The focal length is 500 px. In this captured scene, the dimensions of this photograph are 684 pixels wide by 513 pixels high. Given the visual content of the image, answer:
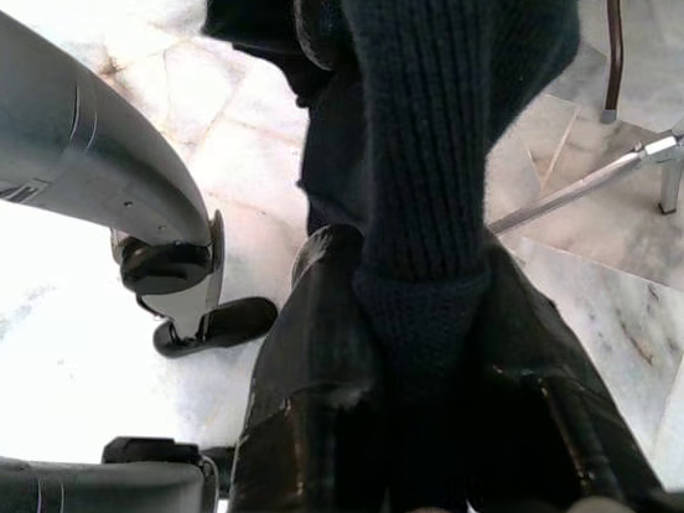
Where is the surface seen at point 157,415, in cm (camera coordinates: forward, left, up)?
(75.4, 27.4, -23.8)

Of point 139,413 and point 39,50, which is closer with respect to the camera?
point 39,50

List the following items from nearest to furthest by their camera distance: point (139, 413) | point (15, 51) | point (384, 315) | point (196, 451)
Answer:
point (384, 315) < point (15, 51) < point (196, 451) < point (139, 413)

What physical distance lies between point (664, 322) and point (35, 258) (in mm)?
1074

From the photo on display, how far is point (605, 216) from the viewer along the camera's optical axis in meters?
0.889

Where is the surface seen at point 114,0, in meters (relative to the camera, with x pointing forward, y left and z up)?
(1.004, 0.453, 0.511)

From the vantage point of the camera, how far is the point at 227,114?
3.048 feet

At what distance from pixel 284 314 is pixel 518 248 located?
2.827 feet

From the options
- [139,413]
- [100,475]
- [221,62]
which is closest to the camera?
[100,475]

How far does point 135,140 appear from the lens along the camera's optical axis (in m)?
0.330

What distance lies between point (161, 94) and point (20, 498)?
818mm

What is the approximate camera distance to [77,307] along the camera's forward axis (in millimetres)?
807

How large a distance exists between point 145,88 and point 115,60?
0.295 ft

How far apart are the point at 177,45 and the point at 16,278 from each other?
1.687ft

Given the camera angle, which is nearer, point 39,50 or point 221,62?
point 39,50

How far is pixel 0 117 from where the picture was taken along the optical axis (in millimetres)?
250

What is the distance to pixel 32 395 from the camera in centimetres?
76.7

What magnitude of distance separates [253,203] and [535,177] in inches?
20.31

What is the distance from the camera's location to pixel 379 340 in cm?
6.1

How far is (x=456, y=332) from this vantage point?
2.39 inches

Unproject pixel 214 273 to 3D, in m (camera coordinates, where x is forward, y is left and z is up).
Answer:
(0.505, 0.127, -0.017)

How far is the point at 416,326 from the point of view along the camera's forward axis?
0.060 m

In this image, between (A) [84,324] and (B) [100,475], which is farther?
(A) [84,324]
